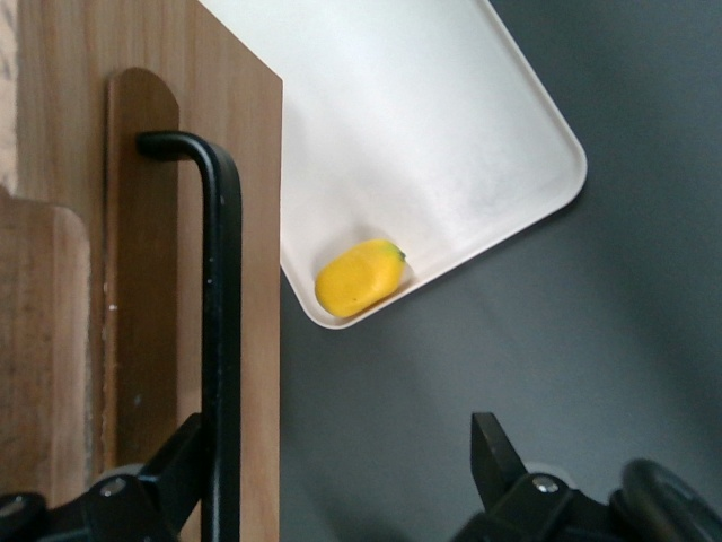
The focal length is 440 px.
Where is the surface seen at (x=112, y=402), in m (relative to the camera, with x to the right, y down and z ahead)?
(-0.078, 0.040, 0.132)

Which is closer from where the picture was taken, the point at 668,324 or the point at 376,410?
the point at 668,324

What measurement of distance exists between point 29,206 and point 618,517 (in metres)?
0.168

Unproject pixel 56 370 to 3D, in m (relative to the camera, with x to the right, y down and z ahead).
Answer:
(-0.092, 0.030, 0.128)

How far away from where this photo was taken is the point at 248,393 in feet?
0.650

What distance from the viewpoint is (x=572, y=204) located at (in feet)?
1.127

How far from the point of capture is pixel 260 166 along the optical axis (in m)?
0.220

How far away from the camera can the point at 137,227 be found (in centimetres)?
14.3

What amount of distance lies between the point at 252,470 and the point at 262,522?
0.099ft

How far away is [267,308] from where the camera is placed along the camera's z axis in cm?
22.0

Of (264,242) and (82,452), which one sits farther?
(264,242)

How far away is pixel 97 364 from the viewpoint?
0.429ft

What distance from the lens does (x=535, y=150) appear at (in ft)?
1.145

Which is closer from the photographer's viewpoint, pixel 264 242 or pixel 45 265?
pixel 45 265

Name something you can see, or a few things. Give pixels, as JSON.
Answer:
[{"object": "black wire handle", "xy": [220, 328]}]

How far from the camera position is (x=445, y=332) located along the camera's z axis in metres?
0.377

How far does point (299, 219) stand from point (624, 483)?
13.82 inches

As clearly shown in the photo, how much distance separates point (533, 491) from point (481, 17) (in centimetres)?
37.5
